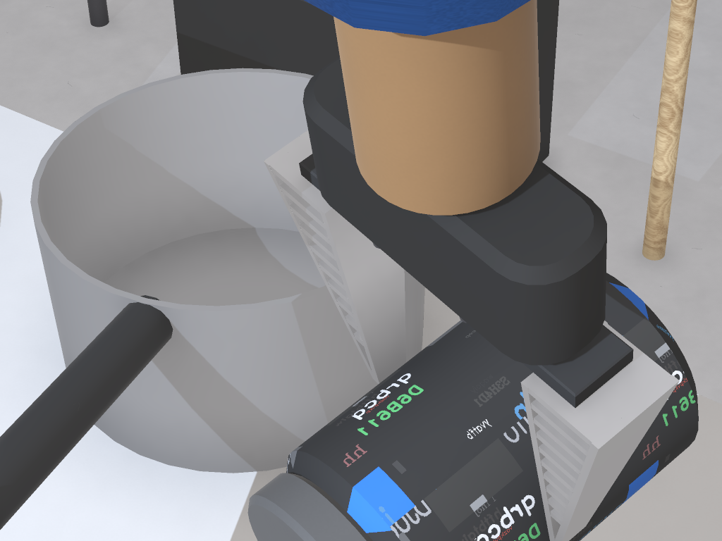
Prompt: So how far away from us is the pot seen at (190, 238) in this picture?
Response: 84.2 cm

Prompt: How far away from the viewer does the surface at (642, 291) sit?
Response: 206.9 cm

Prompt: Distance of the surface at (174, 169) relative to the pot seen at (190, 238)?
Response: 4.2 cm

